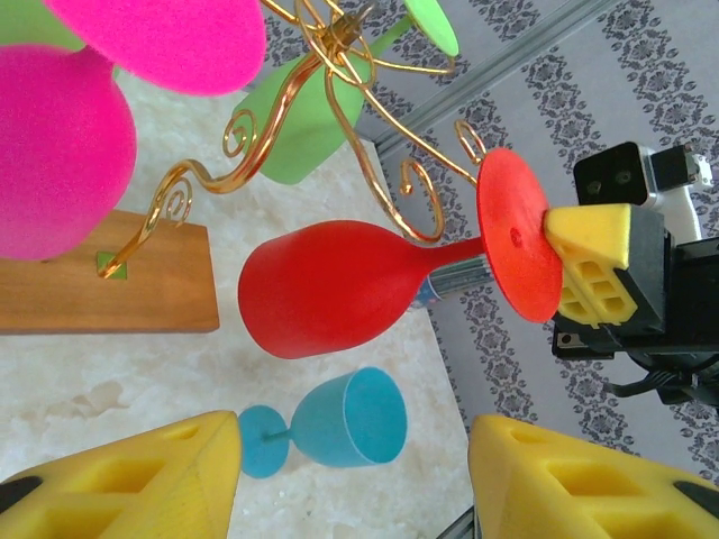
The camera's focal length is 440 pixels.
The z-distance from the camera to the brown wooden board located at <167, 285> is 44 cm.
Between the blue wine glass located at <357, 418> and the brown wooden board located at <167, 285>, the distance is 23 cm.
